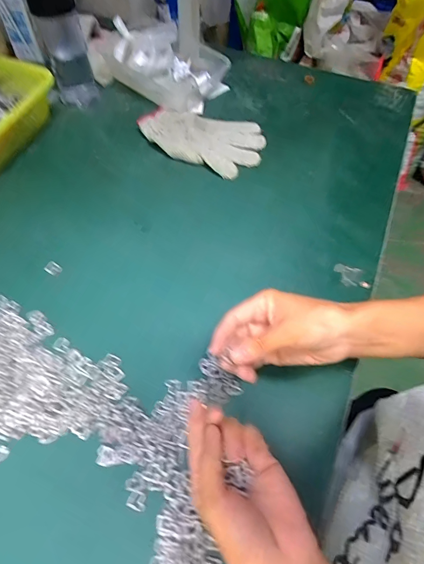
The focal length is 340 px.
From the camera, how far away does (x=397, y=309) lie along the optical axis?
0.997 feet

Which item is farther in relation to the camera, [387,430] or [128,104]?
[128,104]

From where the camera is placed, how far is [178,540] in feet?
0.949

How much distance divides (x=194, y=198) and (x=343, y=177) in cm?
23.5

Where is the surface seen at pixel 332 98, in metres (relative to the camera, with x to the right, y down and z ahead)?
(0.223, -0.341, 0.627)

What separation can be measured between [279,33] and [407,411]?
168.2 centimetres

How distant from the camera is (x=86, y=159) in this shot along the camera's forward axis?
0.531 meters

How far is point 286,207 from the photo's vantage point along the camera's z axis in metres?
0.484

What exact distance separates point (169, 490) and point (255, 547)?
0.116m

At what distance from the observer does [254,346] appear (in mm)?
278

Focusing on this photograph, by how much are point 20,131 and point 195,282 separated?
38.7cm

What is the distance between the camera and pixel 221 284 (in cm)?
44.5

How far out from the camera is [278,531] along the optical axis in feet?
0.738

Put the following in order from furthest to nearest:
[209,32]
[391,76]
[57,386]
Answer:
[209,32]
[391,76]
[57,386]

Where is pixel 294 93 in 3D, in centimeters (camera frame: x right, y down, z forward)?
(15.7, -35.9, 64.3)

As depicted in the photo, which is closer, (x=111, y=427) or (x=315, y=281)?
(x=111, y=427)

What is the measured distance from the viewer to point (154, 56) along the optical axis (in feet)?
2.115

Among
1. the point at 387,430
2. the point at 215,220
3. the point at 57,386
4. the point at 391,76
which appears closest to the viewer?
the point at 387,430

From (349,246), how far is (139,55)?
539mm

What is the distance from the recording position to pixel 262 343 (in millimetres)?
279

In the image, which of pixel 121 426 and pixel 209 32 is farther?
pixel 209 32

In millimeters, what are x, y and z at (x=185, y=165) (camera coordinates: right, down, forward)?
(-42, -184, 532)

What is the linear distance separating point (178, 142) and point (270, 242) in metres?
0.232
